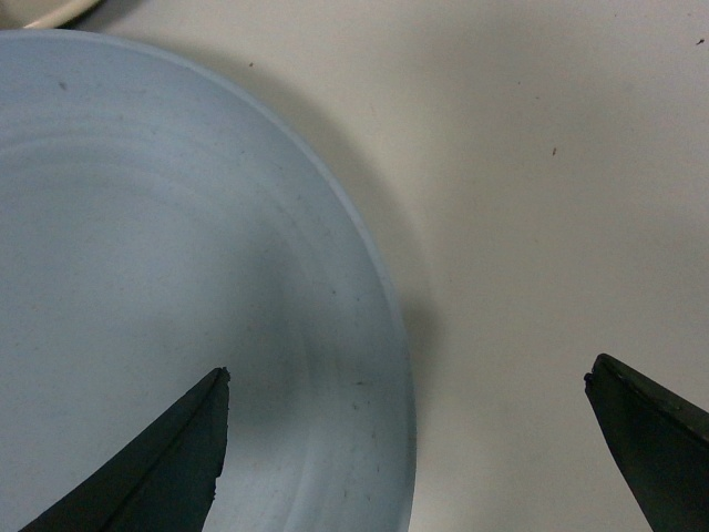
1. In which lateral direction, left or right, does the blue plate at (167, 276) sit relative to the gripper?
left
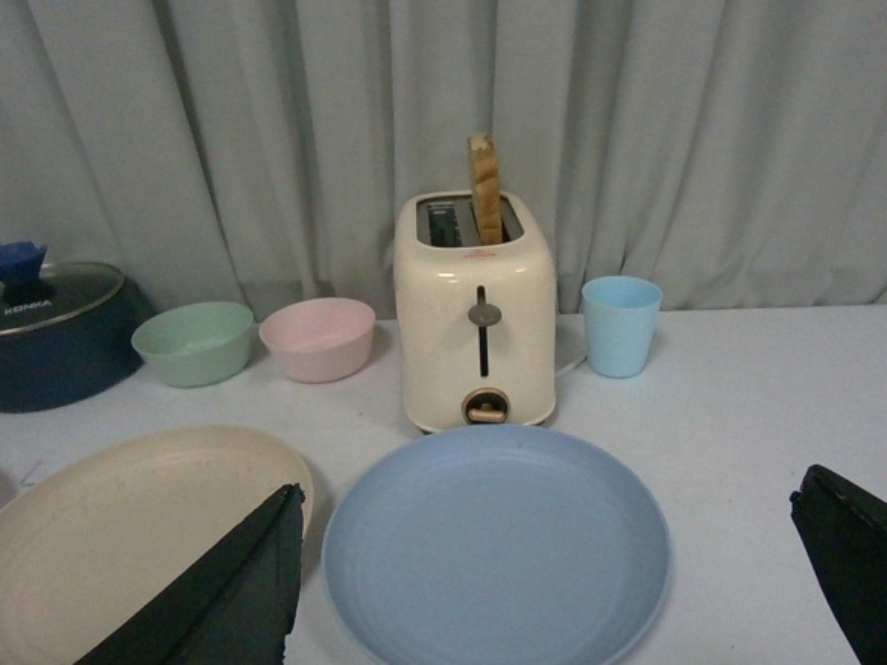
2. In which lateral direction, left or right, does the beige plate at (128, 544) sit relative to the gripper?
left
